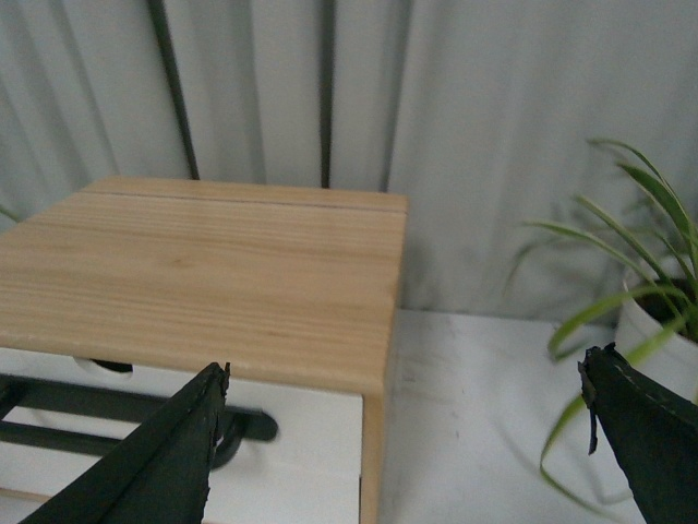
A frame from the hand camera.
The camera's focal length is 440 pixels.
**Question:** Vertically, in the gripper's view, how far is the drawer at pixel (299,477) from the jaws' center line (cm)?
**Answer:** down by 20.4 centimetres

**Question:** What's the approach-axis offset to the drawer at pixel (299,477) from the fingertips (cm)?
**Answer:** 10.9 centimetres

**Question:** right shift needed to reach the drawer at pixel (299,477)?
**Answer:** no

